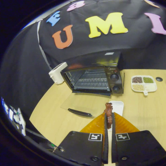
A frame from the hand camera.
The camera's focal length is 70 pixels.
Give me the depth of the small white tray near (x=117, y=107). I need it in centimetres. 29.3 cm
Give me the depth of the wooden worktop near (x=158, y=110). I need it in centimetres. 17.4 cm
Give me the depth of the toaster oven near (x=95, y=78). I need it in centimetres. 51.6 cm
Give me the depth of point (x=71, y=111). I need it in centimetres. 36.8 cm
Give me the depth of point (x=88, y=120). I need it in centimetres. 32.5 cm
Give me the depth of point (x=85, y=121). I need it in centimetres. 32.4 cm
